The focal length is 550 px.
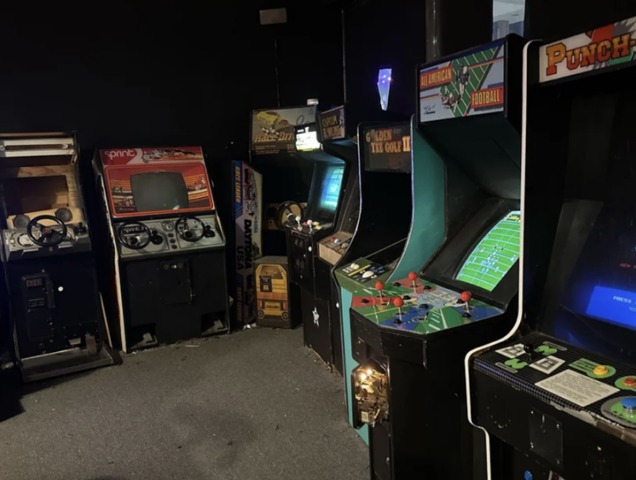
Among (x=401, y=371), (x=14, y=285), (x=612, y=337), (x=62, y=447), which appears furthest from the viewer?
(x=14, y=285)

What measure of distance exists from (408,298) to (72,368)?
2770 millimetres

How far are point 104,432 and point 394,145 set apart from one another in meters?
2.18

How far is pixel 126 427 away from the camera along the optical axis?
118 inches

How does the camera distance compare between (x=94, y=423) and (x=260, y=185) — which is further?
(x=260, y=185)

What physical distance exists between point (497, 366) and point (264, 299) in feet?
10.6

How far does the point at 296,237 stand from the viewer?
147 inches

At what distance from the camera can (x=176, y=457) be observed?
2695 millimetres

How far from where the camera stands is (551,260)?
161cm

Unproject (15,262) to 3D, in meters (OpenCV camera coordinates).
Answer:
(-2.04, 0.15, 3.63)

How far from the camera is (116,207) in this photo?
4.06 meters

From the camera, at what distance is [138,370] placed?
382 cm

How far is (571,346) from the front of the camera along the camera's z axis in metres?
1.46

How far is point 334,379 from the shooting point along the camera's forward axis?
3507 millimetres

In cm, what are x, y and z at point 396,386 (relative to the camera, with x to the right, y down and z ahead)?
(28, 51, 192)

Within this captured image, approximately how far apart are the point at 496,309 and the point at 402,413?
495 millimetres

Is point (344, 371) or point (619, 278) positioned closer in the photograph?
point (619, 278)

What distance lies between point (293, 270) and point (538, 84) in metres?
2.65

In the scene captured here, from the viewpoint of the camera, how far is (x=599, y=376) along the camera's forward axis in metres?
1.29

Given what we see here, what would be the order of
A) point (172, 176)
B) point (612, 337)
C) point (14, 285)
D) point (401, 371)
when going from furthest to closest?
point (172, 176), point (14, 285), point (401, 371), point (612, 337)

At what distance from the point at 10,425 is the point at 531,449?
2.93 m

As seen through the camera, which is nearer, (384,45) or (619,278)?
(619,278)

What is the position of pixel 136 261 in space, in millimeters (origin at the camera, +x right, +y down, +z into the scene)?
(-1341, 160, 3988)
